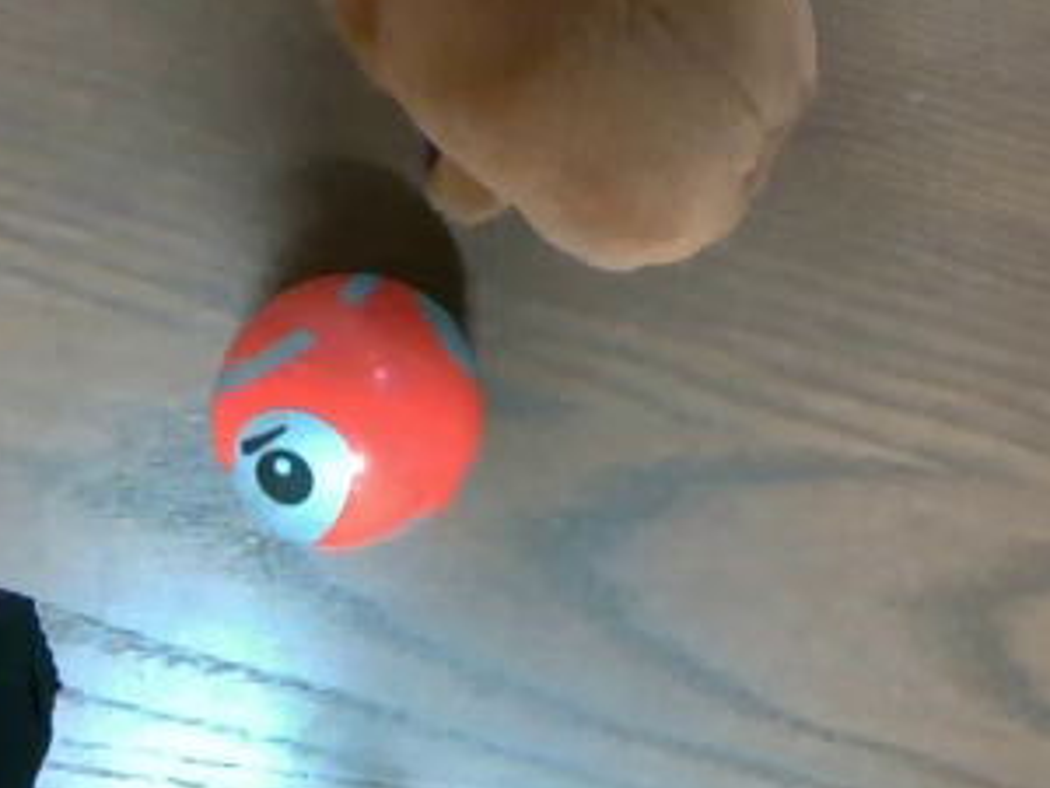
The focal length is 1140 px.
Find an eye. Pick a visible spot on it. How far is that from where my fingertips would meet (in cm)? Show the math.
Where the fingertips would meet: at (556, 656), depth: about 9.5 cm
Eye: at (292, 450), depth: about 22.3 cm
Forward = object depth - fingertip depth = 22.3 - 9.5 = 12.8 cm
Right of the fingertips: about -5.3 cm
Down from the fingertips: about 0.5 cm
Distance = sqrt(forward^2 + right^2 + down^2) = sqrt(12.8^2 + (-5.3)^2 + 0.5^2) = 13.9 cm
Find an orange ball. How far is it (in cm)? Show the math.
Position in the image: (344, 404)
Opposite edges: (230, 468), (468, 349)
Span in the image = sqrt((468 - 230)^2 + (468 - 349)^2) = 266 px
True span: about 5.4 cm
Depth = focal length * true span / span in the image = 1140 * 5.4 / 266 = 23.1 cm
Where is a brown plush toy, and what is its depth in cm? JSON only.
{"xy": [572, 1], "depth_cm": 21.6}
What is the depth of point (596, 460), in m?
0.29
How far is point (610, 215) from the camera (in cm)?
23.2
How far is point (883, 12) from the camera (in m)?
0.31
